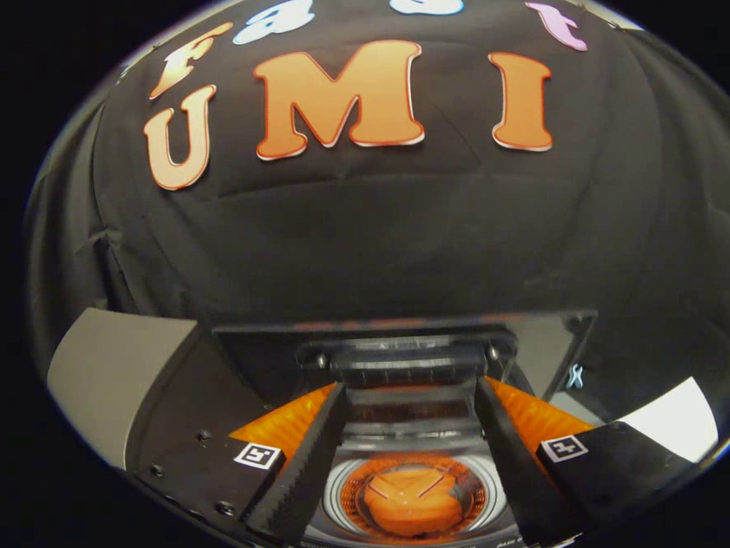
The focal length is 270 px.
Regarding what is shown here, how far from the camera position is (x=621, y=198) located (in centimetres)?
46.5

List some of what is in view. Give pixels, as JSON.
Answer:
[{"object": "bright orange folded garment", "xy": [412, 500]}, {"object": "drum", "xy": [335, 493]}, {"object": "plain grey panel", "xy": [110, 369]}]

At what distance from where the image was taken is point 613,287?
24.20 inches

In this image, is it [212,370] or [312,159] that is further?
[312,159]

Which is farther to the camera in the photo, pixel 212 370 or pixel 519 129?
pixel 519 129

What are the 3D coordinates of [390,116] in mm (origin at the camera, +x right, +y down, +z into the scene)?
(35, -369, 448)

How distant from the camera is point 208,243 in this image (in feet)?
2.155

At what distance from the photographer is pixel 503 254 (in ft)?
1.986

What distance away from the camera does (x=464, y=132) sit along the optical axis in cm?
45.7

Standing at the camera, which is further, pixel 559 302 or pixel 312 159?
pixel 559 302

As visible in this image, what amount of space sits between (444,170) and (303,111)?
34.4 centimetres

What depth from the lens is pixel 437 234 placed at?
0.591 meters

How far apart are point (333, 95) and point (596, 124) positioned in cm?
67.1

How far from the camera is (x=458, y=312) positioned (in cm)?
70.6

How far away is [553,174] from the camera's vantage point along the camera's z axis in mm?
478

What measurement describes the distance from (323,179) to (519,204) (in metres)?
0.460

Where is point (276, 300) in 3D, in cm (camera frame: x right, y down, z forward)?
(-25.8, 8.6, 73.4)

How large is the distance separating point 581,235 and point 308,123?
773mm
